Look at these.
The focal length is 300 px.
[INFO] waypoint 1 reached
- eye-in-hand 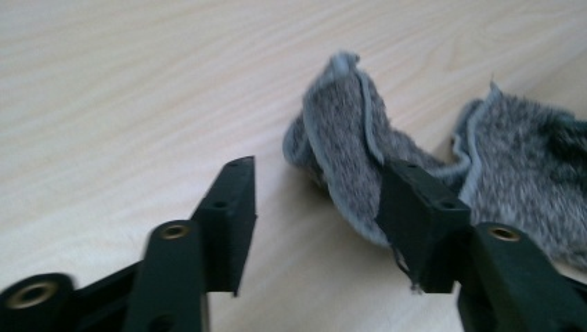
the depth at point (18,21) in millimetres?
approx. 234 millimetres
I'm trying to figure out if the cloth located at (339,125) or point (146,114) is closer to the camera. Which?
the cloth located at (339,125)
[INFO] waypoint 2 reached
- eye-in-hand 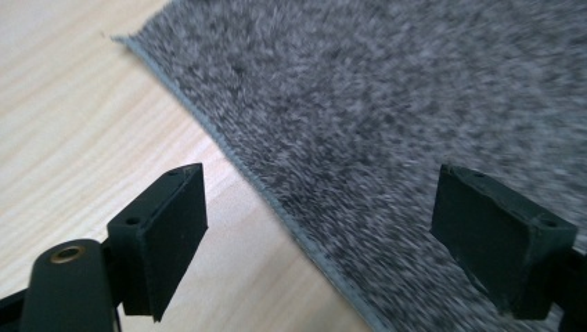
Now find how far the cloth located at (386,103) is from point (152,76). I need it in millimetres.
approx. 140 millimetres
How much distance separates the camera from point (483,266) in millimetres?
approx. 76 millimetres
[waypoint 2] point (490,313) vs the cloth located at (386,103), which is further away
the cloth located at (386,103)
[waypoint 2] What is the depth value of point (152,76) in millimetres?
approx. 184 millimetres
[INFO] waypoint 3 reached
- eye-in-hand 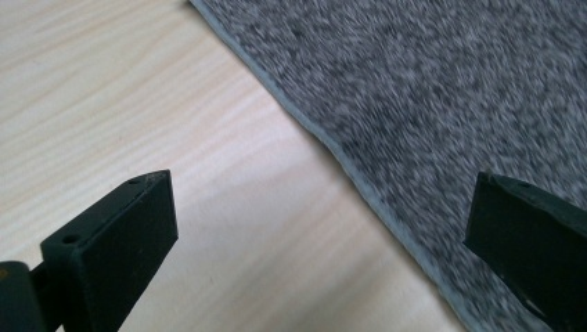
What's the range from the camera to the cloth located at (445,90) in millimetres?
approx. 167 millimetres
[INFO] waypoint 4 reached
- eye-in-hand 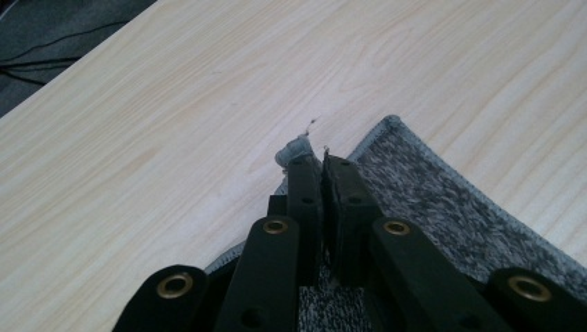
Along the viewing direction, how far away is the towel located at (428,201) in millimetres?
approx. 144 millimetres
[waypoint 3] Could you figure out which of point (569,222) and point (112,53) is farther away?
point (112,53)
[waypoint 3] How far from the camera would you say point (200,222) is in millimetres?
approx. 139 millimetres
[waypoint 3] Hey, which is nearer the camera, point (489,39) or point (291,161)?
point (291,161)
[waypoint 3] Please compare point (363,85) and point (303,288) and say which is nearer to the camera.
point (303,288)
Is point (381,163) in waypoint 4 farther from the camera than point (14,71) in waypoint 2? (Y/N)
N
